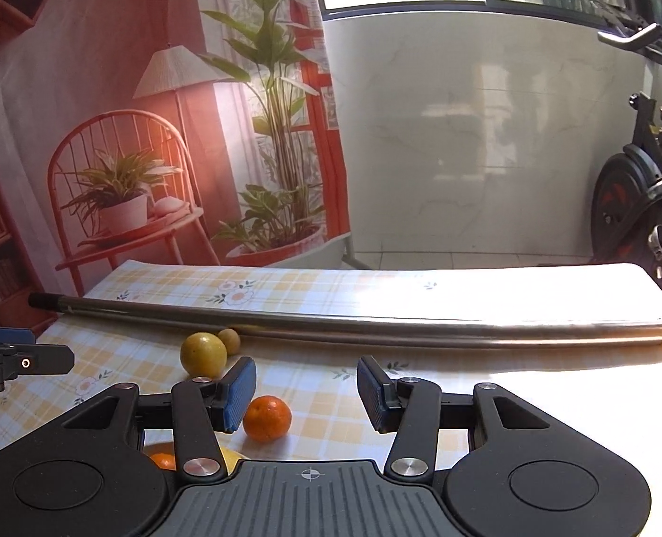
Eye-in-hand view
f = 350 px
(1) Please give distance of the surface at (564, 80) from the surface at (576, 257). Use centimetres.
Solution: 74.0 centimetres
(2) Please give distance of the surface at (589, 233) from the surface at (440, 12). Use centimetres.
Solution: 105.7 centimetres
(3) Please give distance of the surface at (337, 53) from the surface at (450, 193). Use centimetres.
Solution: 69.1 centimetres
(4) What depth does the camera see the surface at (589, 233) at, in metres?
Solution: 1.210 metres
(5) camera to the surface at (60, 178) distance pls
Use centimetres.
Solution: 69.3 centimetres
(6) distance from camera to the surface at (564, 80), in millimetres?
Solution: 966 millimetres
